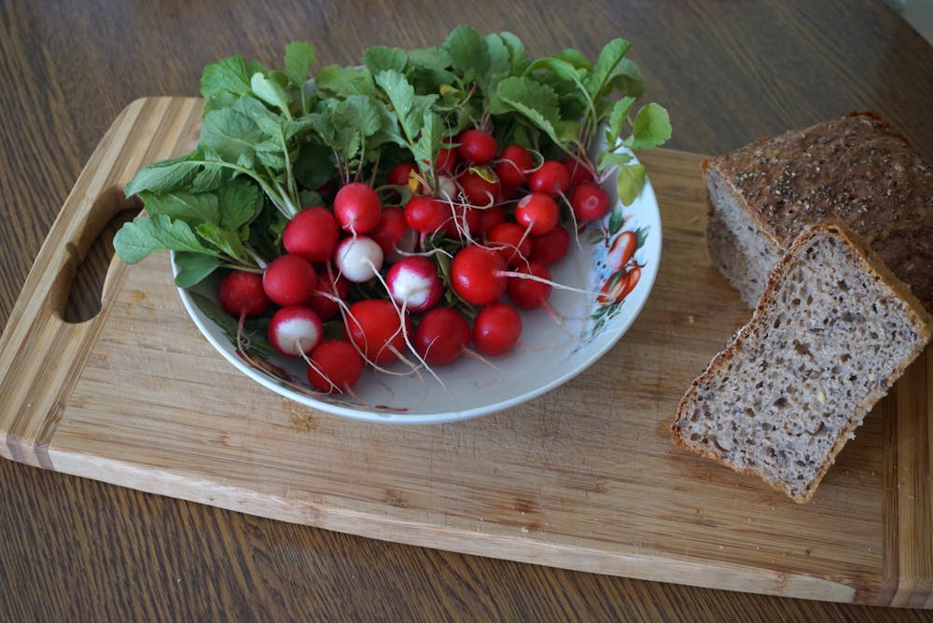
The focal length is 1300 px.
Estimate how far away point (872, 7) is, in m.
0.74
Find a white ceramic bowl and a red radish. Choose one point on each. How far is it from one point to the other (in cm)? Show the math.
White ceramic bowl: at (470, 374), depth ≈ 55.4 cm
Red radish: at (376, 329), depth ≈ 53.8 cm
Offset across the image ≈ 4.4 cm
Depth offset = 55.4 - 53.8 = 1.6 cm
Distance = √(offset across the image² + depth offset²) = √(4.4² + 1.6²) = 4.7 cm
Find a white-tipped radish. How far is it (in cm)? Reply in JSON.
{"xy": [414, 283], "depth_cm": 54.1}
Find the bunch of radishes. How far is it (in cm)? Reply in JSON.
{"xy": [420, 262], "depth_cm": 54.4}
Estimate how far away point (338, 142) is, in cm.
56.4
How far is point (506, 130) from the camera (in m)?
0.61
